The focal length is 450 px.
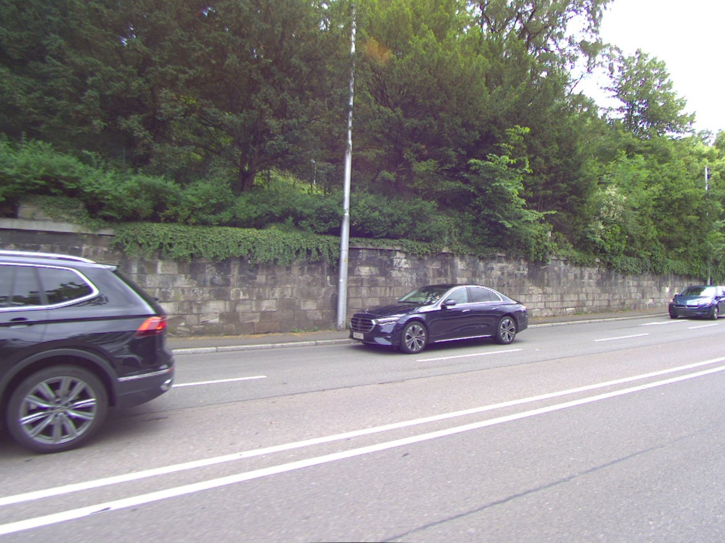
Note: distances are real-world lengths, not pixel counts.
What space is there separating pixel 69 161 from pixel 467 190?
11.7 metres

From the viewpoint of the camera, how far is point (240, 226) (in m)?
11.5

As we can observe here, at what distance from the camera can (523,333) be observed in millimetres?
11824

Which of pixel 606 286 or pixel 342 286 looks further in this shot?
pixel 606 286

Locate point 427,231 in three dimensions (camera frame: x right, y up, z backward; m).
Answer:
(2.12, 1.26, -14.51)

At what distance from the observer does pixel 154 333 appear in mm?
4479

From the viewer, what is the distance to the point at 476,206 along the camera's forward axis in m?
15.9

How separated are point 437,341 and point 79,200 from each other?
833cm

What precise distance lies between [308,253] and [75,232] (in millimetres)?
5442

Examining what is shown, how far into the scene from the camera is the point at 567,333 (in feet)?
42.0

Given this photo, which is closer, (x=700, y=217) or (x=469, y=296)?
(x=469, y=296)

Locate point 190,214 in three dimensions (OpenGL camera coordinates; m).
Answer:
(-4.10, 1.30, -10.67)

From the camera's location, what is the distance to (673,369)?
764 centimetres

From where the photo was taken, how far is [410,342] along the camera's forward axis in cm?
983

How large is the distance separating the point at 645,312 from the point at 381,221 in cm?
1475

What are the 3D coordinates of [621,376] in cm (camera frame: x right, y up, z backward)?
(410, -161, -708)

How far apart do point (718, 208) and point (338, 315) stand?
30.6 meters

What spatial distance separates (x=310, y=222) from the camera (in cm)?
1252

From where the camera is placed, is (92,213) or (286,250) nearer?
(92,213)

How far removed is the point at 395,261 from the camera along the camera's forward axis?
14.1 metres

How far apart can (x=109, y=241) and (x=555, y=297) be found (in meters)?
16.7

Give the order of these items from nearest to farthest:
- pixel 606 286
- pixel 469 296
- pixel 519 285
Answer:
1. pixel 469 296
2. pixel 519 285
3. pixel 606 286

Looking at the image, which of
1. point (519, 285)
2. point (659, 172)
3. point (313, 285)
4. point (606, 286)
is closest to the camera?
point (313, 285)
